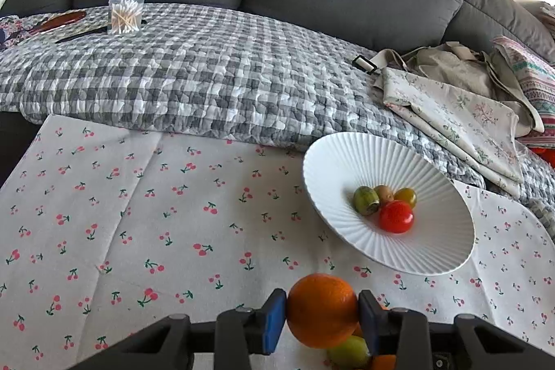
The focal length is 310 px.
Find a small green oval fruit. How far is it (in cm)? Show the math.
Pixel: (366, 199)
Edges: (363, 185), (368, 214)
Apparent size = √((368 - 363)² + (214 - 185)²) = 29 px
Real size ≈ 3.3 cm
Depth = focal length × real size / apparent size = 310 × 3.3 / 29 = 35.3 cm
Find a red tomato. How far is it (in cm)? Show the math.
Pixel: (395, 216)
Edges: (396, 200), (396, 233)
Apparent size = 233 - 200 = 33 px
Real size ≈ 3.6 cm
Depth = focal length × real size / apparent size = 310 × 3.6 / 33 = 33.8 cm
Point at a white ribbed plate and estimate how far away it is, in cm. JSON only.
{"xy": [341, 163], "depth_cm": 36.2}
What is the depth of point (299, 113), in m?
0.37
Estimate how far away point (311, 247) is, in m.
0.29
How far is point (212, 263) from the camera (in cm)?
25.1
